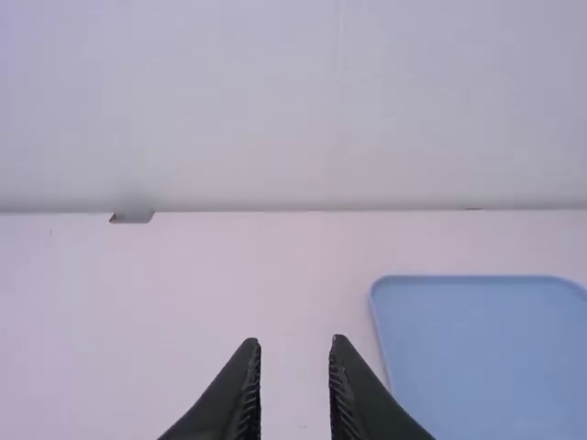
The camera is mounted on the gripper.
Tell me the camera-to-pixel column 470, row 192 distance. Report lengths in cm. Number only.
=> 60.7
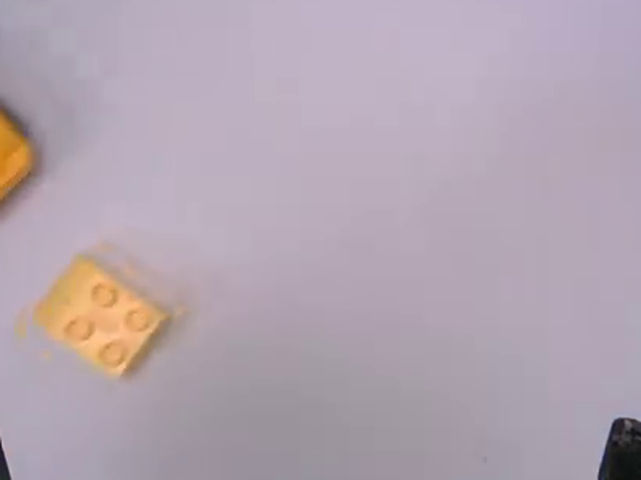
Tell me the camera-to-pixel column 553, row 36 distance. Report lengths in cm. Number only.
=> 30.1
